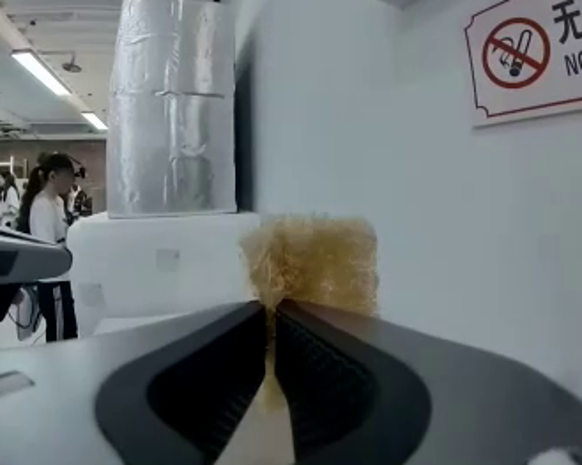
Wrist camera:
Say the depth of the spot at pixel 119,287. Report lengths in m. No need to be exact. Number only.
0.60
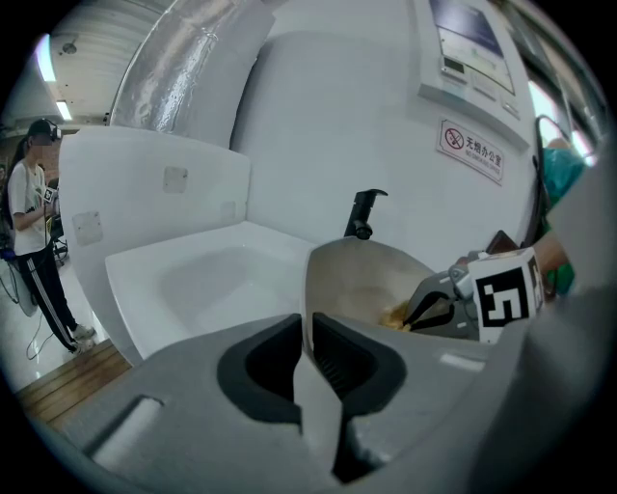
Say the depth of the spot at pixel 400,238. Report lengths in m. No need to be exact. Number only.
0.37
